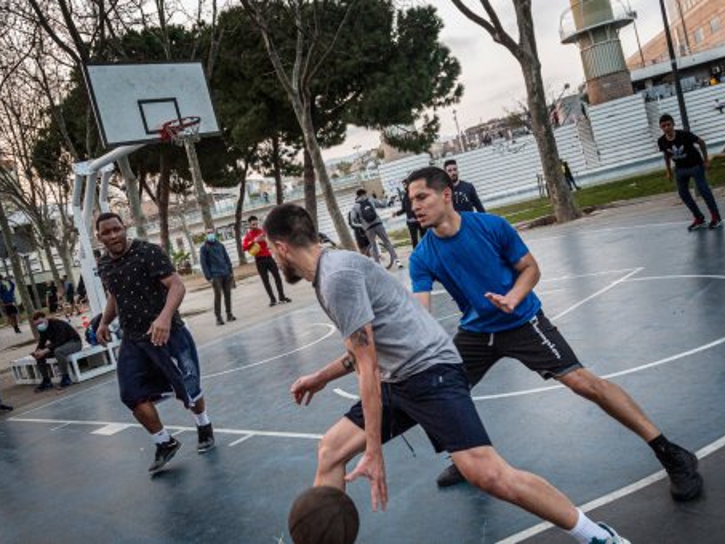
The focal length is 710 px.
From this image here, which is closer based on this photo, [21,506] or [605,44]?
[21,506]

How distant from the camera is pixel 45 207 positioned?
34.6 metres

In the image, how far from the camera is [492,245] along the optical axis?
3.98 metres

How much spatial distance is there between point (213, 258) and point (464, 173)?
38.6 metres

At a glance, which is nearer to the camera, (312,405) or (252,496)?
(252,496)

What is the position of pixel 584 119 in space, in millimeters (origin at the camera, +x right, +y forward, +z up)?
(14800, 47629, 10182)

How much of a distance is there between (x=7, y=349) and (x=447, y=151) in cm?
6000

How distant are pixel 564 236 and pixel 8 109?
20.9 meters

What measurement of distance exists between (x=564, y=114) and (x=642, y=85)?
472 inches

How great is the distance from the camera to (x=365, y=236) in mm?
17353

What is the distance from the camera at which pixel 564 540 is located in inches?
140

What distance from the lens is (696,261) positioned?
32.6 feet

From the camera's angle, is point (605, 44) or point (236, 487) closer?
point (236, 487)

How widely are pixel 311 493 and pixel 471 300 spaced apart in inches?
68.0

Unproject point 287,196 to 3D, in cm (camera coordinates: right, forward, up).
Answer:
(-706, 6614, 712)

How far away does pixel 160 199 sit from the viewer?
3392 cm

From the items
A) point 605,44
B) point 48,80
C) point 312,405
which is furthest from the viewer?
point 605,44

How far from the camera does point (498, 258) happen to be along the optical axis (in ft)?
13.1

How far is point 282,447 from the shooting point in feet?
19.5

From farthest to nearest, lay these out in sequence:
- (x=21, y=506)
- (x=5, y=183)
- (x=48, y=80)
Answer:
(x=5, y=183)
(x=48, y=80)
(x=21, y=506)

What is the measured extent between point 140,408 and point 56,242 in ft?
99.1

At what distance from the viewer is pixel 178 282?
6.01 metres

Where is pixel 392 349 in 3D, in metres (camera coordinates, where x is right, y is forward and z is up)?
(0.14, 3.19, -0.35)
